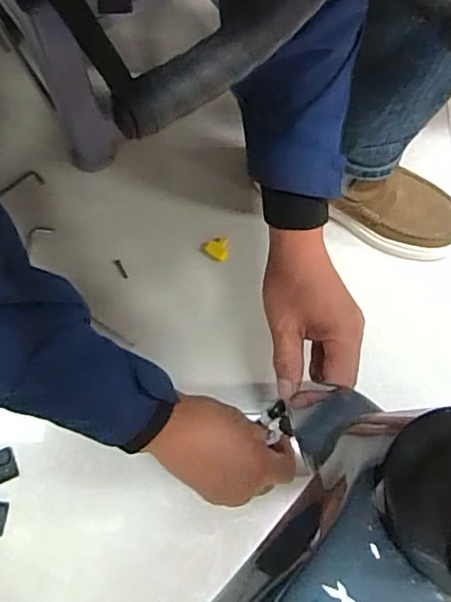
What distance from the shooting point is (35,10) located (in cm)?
50.8

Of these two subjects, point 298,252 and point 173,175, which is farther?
point 173,175

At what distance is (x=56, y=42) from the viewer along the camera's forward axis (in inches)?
21.62

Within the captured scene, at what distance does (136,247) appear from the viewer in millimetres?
724

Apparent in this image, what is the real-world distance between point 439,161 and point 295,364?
0.442m

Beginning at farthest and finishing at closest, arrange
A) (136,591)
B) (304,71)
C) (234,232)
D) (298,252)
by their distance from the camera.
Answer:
(234,232), (136,591), (298,252), (304,71)

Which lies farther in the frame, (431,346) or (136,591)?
(431,346)

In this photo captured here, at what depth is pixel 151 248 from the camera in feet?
2.372

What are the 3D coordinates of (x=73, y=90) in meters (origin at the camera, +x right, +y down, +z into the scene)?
(-0.180, -0.250, 0.622)

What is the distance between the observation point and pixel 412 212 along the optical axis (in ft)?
2.133

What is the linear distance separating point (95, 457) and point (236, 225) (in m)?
0.333

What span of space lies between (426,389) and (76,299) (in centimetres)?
47.7

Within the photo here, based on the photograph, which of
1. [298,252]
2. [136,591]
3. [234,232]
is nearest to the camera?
[298,252]

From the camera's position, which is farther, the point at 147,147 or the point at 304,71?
the point at 147,147

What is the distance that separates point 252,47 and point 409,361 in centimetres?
54.5

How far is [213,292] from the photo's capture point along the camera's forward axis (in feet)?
2.267

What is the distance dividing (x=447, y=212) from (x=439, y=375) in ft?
0.666

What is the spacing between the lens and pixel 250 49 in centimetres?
27.9

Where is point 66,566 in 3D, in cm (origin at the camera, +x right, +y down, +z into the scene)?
(-17.6, 28.8, 63.3)

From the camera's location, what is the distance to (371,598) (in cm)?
17.5

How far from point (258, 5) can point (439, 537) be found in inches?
9.90

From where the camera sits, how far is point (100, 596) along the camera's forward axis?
2.050 feet

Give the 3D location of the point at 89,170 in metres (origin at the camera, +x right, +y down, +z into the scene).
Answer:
(-0.189, -0.185, 0.747)
